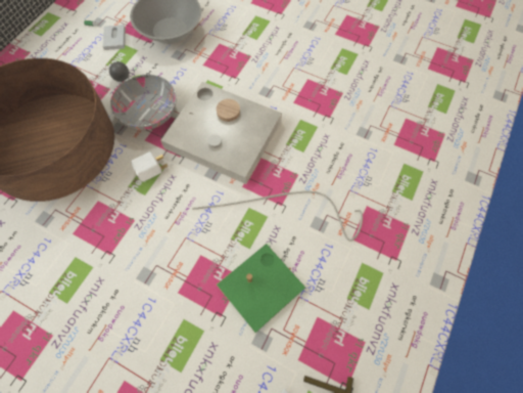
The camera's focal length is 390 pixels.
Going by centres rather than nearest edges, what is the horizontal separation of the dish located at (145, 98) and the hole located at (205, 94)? 13 centimeters
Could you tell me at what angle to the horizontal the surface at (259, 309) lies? 0 degrees
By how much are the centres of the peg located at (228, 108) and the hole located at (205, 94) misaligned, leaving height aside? 7 centimeters
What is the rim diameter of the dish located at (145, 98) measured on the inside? 13 centimeters
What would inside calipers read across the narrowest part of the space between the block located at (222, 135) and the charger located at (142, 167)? 2 centimeters
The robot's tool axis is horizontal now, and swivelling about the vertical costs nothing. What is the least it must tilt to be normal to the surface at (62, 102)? 90 degrees
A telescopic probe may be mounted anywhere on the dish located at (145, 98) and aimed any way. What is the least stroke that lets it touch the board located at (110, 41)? 13 centimeters
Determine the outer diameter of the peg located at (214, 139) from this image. 3 centimeters
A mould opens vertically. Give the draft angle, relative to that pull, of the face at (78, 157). 1 degree
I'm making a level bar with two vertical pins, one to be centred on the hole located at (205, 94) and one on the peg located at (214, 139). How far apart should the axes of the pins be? 12 centimeters
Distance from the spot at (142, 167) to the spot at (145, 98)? 19 centimeters
